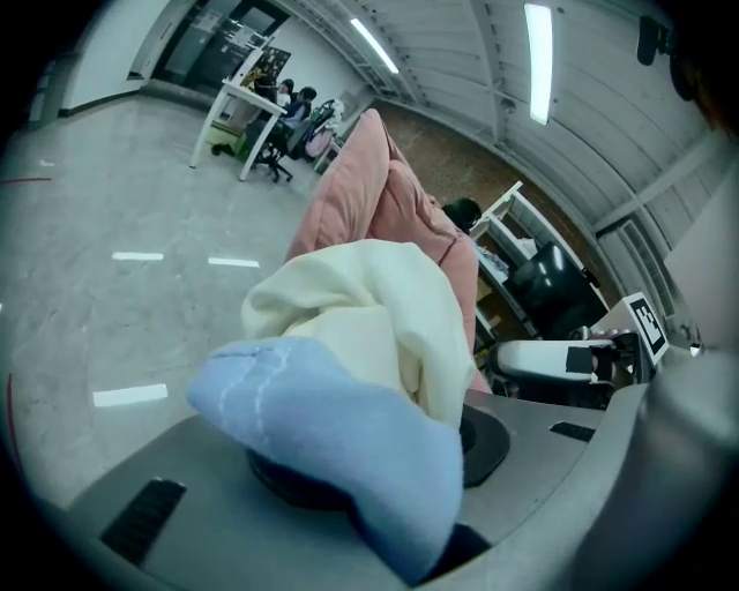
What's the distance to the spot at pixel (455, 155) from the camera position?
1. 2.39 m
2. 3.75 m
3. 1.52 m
1.
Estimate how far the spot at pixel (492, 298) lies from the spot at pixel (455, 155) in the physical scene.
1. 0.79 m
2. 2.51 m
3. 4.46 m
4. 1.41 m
2.
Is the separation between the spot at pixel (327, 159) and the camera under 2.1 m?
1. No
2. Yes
1.
